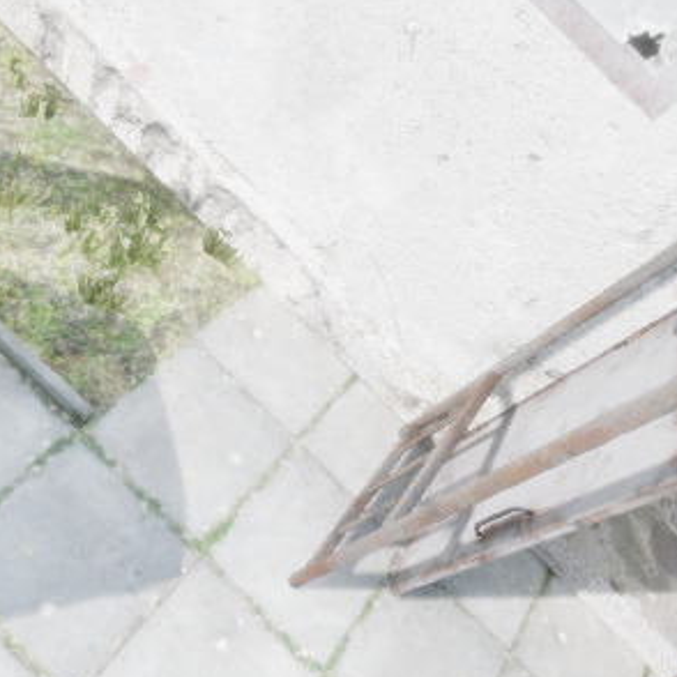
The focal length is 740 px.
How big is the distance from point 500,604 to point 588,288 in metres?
2.35

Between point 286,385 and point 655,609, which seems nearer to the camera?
point 286,385

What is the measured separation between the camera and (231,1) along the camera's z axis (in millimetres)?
4224

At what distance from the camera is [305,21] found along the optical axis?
13.3ft

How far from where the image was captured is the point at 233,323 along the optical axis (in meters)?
5.11

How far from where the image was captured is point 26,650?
3572 mm

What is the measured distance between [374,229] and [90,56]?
238cm

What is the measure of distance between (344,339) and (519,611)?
2232mm

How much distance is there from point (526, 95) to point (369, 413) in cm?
250

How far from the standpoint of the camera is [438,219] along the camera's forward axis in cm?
431

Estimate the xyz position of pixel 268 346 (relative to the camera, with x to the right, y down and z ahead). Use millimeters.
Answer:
(-502, 57, 5155)

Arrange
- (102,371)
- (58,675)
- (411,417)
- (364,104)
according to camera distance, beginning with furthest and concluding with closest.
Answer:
(411,417), (102,371), (364,104), (58,675)

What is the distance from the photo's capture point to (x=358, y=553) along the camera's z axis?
3.80m

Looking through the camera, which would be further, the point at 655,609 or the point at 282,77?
the point at 655,609

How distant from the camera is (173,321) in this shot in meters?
4.88

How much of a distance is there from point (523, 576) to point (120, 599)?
113 inches

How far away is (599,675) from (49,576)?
12.4 ft

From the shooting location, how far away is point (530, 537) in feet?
11.9

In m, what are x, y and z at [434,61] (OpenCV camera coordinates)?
(0.48, -1.42, 3.79)

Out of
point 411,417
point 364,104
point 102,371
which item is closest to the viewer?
point 364,104

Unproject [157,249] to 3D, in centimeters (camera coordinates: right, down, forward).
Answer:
(-119, -58, 478)

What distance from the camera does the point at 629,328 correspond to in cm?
405

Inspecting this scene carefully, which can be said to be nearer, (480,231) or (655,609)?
(480,231)
